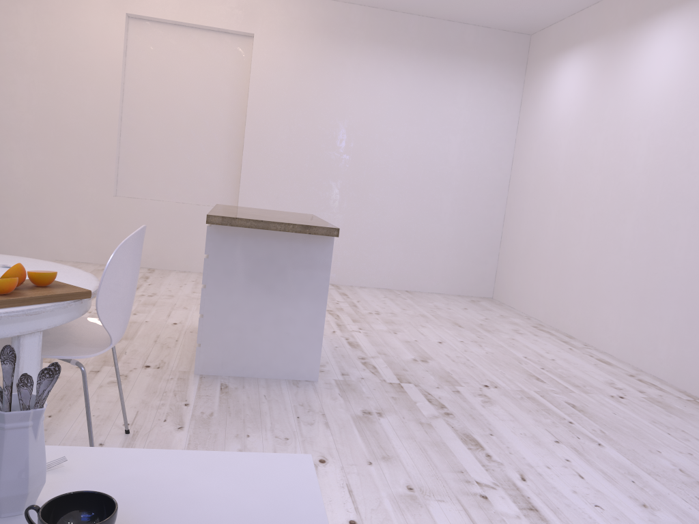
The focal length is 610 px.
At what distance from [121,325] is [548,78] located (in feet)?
17.7

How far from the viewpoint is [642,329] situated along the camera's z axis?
439 cm

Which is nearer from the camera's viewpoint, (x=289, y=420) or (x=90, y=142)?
(x=289, y=420)

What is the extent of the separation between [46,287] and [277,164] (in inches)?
184

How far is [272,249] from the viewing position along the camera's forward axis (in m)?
3.13

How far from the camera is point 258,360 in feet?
10.5

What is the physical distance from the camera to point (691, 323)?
3930 millimetres

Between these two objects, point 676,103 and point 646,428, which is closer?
point 646,428

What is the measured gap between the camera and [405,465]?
2.37 m

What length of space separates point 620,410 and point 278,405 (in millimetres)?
1925

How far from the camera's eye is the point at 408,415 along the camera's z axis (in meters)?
2.92

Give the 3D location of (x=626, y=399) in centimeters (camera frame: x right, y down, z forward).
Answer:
(164, 82, 360)

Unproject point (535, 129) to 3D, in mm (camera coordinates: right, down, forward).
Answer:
(1935, -1381, 6296)

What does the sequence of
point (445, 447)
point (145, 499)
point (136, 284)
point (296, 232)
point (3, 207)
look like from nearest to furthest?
1. point (145, 499)
2. point (136, 284)
3. point (445, 447)
4. point (296, 232)
5. point (3, 207)

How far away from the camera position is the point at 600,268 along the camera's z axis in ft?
16.3

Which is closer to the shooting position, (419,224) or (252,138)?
(252,138)

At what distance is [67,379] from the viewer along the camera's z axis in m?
2.87

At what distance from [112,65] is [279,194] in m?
2.04

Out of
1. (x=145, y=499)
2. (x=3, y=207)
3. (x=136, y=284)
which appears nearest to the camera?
(x=145, y=499)

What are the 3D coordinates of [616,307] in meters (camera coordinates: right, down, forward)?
(2.07, 0.35, 4.71)

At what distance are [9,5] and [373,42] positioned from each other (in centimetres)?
350

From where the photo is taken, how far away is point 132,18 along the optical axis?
19.7 feet

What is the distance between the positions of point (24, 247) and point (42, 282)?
4.83 m
